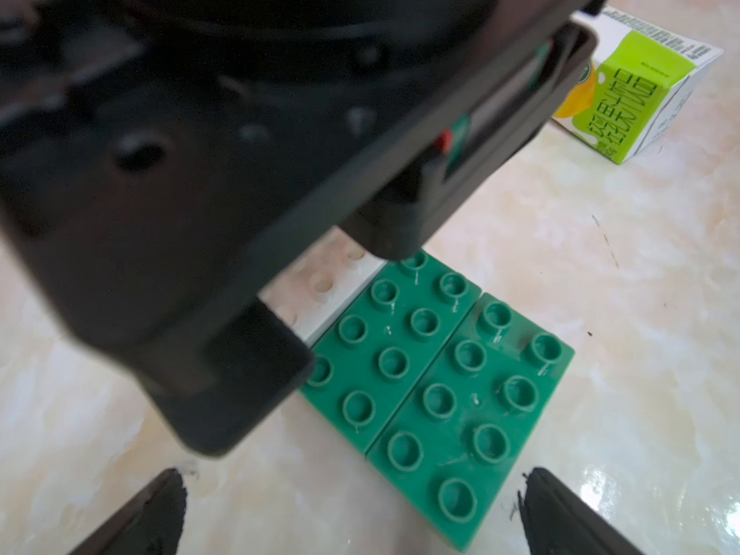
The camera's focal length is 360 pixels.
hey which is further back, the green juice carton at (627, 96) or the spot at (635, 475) green juice carton at (627, 96)
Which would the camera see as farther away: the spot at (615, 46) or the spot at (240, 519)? spot at (615, 46)
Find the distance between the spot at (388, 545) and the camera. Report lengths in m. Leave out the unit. 0.118
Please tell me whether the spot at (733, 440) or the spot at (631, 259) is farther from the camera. spot at (631, 259)
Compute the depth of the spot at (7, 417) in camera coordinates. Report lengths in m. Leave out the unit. 0.141
